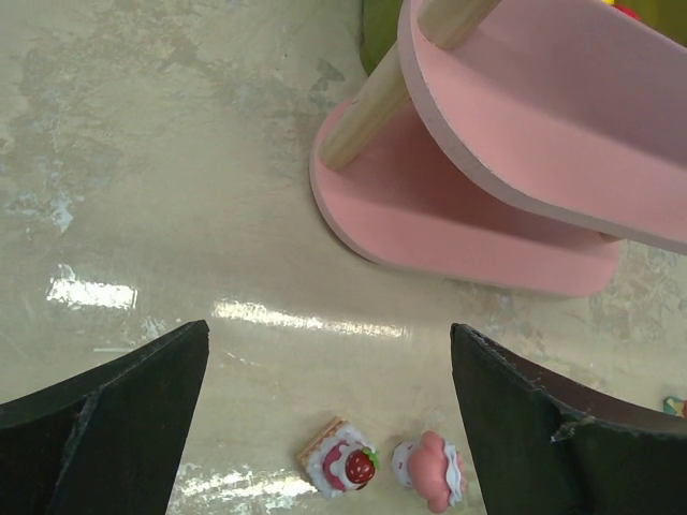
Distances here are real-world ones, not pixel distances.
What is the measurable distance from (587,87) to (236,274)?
11.37 inches

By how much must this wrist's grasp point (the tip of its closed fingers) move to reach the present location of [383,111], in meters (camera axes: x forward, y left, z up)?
(0.138, -0.031, 0.127)

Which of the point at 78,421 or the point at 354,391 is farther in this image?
the point at 354,391

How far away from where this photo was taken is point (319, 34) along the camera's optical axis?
0.437 m

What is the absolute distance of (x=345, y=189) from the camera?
0.373m

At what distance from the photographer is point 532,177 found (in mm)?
231

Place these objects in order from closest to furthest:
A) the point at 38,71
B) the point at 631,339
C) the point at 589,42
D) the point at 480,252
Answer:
1. the point at 589,42
2. the point at 38,71
3. the point at 480,252
4. the point at 631,339

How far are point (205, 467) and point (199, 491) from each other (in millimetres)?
17

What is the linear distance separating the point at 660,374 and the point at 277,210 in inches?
20.79

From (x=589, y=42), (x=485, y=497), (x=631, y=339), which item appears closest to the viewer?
(x=485, y=497)

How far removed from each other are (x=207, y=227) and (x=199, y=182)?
0.040 metres

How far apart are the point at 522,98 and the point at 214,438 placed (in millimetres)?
313

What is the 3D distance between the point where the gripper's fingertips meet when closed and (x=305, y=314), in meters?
0.217

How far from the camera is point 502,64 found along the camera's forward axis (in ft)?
0.794

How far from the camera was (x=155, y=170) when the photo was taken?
1.110 ft

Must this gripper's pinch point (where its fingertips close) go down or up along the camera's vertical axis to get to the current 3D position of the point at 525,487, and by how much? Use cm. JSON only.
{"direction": "down", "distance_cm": 2.3}

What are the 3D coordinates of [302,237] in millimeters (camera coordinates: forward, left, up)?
(377, 43, 21)

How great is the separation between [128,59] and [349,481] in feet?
1.240

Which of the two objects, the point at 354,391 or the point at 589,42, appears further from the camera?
the point at 354,391

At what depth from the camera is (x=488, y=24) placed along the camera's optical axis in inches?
9.66

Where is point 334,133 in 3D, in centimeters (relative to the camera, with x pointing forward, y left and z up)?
(33.8, 1.3, 10.3)

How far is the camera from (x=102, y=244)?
1.020 ft

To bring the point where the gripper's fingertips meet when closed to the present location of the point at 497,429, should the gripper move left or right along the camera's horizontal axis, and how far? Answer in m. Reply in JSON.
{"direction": "right", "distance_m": 0.044}

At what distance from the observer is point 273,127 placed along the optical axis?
1.280ft

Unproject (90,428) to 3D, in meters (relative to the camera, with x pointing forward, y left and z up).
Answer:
(0.080, 0.050, -0.033)

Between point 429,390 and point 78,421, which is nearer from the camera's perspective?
point 78,421

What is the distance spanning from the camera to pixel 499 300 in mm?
453
